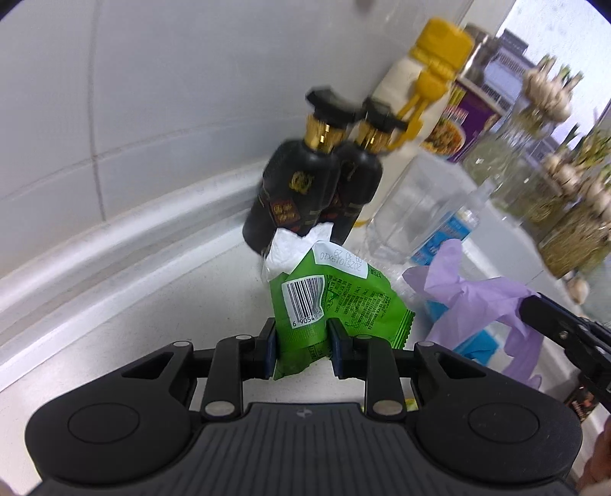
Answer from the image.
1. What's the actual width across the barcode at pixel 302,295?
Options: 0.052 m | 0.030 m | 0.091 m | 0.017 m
0.017 m
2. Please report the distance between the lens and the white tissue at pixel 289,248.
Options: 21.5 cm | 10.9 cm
21.5 cm
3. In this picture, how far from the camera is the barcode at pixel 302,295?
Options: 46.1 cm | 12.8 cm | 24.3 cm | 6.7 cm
12.8 cm
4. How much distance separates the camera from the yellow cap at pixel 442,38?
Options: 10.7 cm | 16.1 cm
16.1 cm
